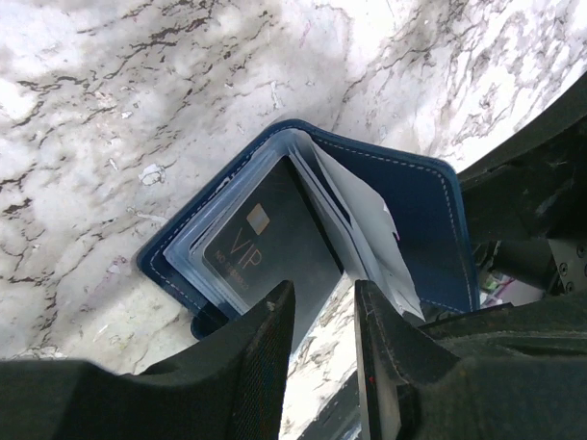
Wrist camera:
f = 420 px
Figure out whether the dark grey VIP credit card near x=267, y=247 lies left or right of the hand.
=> Left for the dark grey VIP credit card near x=267, y=247.
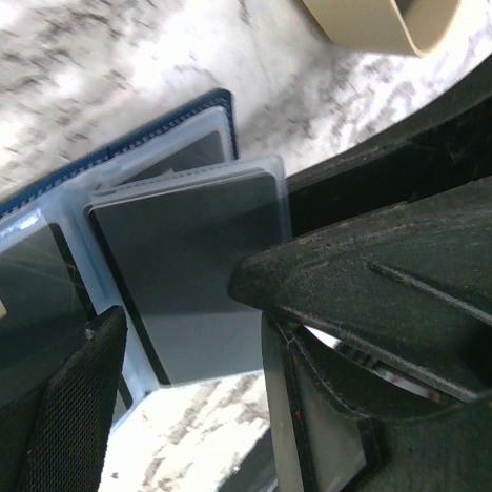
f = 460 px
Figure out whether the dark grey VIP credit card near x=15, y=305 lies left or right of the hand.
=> Left for the dark grey VIP credit card near x=15, y=305.
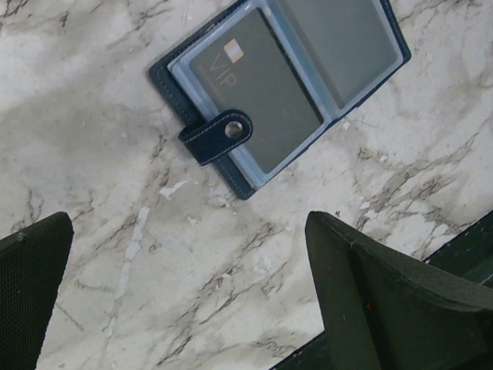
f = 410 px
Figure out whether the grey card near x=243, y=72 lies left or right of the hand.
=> Right for the grey card near x=243, y=72.
